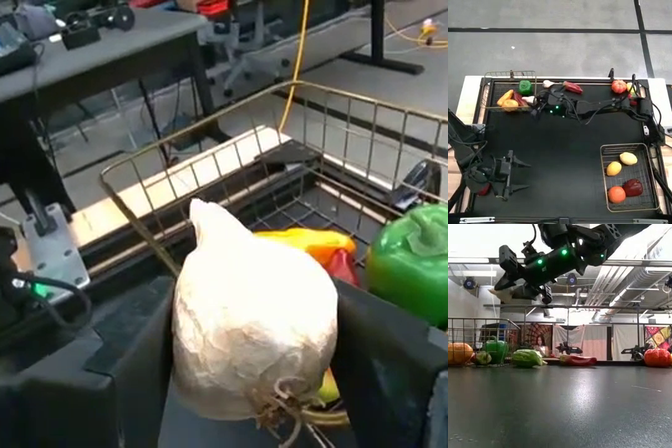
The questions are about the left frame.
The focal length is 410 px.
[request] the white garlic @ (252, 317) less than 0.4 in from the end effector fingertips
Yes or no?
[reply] No.
